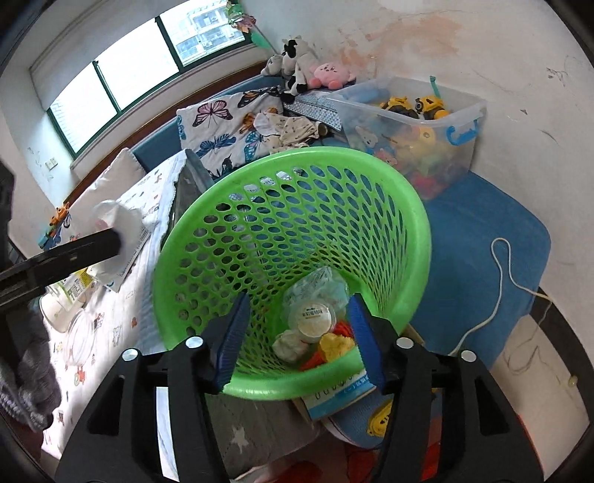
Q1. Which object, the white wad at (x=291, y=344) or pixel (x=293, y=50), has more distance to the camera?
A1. pixel (x=293, y=50)

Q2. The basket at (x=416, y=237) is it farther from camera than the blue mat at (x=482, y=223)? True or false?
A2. False.

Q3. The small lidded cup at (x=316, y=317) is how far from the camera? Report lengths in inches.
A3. 13

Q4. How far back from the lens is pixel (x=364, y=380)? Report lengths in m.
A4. 0.30

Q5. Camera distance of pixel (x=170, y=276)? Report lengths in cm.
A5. 21

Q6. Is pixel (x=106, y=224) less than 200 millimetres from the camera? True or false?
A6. True.

